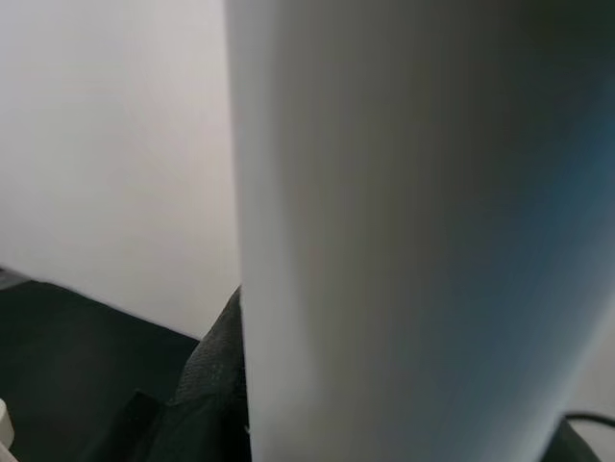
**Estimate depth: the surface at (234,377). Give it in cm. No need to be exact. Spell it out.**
Seven centimetres

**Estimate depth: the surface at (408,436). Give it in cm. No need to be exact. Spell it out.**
Eight centimetres

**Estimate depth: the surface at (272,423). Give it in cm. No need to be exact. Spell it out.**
Seven centimetres

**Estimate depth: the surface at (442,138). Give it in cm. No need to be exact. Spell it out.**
Ten centimetres

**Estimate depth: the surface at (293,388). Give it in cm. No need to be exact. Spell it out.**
Eight centimetres

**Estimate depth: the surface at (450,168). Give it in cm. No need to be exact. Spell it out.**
Ten centimetres

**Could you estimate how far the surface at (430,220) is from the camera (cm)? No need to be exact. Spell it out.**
Ten centimetres

